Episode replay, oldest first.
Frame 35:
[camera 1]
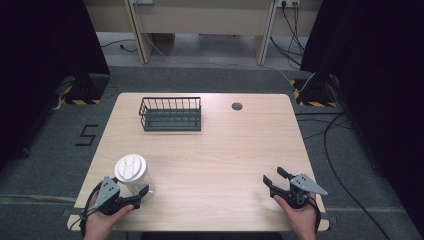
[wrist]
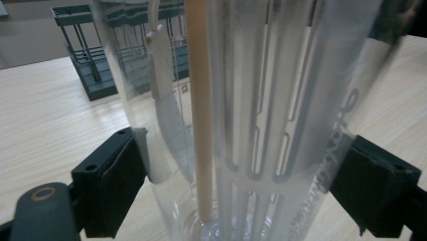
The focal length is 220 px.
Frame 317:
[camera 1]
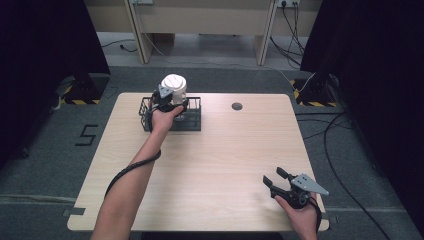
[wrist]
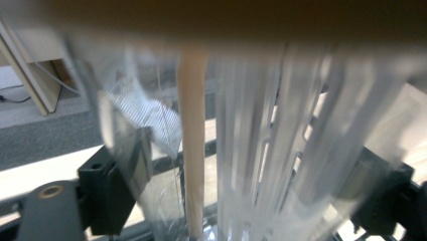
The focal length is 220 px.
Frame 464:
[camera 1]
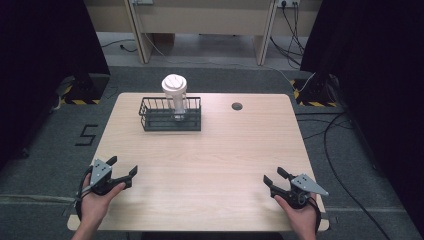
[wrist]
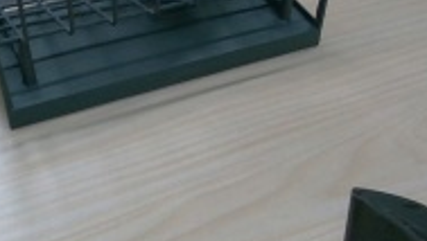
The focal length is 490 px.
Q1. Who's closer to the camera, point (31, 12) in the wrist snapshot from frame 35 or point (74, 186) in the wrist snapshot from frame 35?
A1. point (74, 186) in the wrist snapshot from frame 35

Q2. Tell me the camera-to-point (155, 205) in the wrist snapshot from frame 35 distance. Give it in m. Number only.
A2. 0.161

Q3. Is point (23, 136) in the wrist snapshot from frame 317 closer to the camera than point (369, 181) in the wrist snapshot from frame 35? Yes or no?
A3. No

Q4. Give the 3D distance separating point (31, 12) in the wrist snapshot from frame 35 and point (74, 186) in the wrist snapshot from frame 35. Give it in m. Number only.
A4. 1.597

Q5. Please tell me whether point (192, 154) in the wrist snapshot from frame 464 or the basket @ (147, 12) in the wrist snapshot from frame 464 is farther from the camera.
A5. basket @ (147, 12) in the wrist snapshot from frame 464

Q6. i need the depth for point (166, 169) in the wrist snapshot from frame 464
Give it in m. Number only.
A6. 0.246

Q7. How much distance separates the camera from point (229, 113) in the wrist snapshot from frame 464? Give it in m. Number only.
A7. 0.297

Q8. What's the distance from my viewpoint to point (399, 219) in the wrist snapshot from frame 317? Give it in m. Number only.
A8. 0.065

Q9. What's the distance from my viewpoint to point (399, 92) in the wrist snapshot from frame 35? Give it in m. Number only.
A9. 0.287

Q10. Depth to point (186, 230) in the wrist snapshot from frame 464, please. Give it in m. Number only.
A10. 0.210

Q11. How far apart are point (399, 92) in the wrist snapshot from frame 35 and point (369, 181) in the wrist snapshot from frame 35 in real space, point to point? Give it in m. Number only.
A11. 0.301

